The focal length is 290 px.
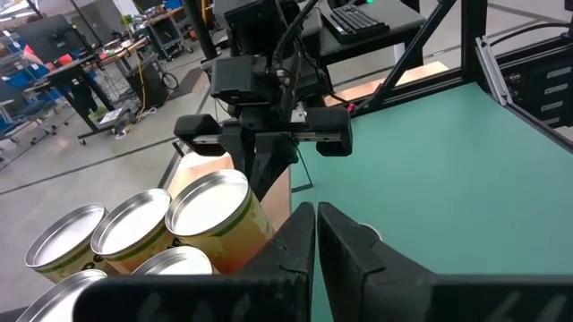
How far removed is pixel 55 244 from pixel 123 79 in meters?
4.948

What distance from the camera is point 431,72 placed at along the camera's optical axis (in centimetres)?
75.4

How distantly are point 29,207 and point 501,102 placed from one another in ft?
12.896

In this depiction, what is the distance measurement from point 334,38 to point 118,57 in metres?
3.950

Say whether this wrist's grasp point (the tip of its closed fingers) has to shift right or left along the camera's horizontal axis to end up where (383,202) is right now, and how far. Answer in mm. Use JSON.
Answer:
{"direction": "right", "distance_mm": 146}

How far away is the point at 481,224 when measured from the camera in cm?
39.1

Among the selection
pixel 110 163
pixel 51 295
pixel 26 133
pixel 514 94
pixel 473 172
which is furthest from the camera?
pixel 26 133

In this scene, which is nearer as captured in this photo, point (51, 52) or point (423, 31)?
point (423, 31)

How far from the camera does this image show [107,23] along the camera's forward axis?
441.4cm

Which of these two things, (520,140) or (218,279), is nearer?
(218,279)

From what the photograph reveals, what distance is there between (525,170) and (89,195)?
3.250 metres

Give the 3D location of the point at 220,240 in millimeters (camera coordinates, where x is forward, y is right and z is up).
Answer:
(195, -46, -51)

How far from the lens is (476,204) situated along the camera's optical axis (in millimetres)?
418

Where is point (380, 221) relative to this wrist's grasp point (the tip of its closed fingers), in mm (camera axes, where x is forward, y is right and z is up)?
(342, 132, -71)

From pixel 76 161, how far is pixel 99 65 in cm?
127.0

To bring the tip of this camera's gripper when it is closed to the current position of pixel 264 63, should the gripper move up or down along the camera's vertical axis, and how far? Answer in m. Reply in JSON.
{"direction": "up", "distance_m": 0.104}

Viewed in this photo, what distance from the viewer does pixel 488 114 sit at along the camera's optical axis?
56.0cm

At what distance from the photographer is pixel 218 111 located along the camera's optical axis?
3.286m

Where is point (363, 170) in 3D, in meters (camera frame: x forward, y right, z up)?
(0.552, 0.142, -0.013)

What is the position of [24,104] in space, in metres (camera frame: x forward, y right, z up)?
(4.514, -4.161, 0.936)

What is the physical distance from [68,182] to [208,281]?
3.935 meters

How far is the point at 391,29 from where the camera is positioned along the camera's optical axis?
94.6 centimetres

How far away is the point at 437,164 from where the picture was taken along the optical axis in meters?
0.502

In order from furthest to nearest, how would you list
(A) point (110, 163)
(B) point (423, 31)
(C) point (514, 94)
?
(A) point (110, 163) → (C) point (514, 94) → (B) point (423, 31)

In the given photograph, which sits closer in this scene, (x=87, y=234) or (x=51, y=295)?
(x=51, y=295)

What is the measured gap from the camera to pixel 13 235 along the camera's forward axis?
260.5 centimetres

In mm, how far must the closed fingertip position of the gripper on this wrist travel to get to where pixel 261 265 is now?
51
